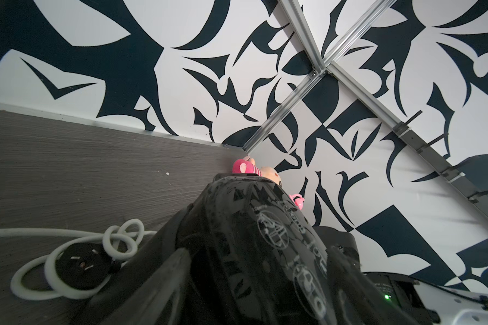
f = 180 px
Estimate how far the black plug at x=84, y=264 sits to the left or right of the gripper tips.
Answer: left: 188 millimeters
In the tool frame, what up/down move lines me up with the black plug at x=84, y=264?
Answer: down: 103 millimeters
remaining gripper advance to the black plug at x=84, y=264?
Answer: approximately 68 millimeters
